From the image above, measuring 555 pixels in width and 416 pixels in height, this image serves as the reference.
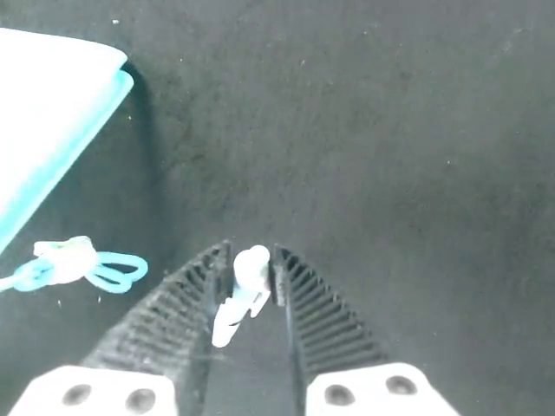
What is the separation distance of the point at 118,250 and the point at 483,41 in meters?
0.30

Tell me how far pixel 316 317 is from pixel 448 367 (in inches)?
8.67

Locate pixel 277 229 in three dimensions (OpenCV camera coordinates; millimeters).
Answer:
(4, 18, 276)

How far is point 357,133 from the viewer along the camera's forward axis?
0.914ft

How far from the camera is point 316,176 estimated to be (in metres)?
0.28

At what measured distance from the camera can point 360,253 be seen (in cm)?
27.5

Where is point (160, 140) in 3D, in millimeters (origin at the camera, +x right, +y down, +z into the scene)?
(-79, -45, 279)

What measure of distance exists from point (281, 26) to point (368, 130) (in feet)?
0.32

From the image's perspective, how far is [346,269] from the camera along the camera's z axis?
10.83 inches

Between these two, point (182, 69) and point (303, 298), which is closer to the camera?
point (303, 298)

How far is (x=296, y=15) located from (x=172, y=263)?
0.20 meters

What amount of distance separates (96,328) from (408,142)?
0.25m

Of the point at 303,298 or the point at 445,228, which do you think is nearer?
the point at 303,298

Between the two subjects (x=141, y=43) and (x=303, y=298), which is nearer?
(x=303, y=298)

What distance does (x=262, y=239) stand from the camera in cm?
27.6

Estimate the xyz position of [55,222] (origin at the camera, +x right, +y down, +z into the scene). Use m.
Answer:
(-0.152, 0.013, 0.275)

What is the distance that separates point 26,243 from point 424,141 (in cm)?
28.8

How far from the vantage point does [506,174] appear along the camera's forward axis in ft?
0.91

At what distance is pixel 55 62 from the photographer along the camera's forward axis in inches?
10.83

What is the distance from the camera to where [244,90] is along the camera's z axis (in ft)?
0.92

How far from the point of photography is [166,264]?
275 mm
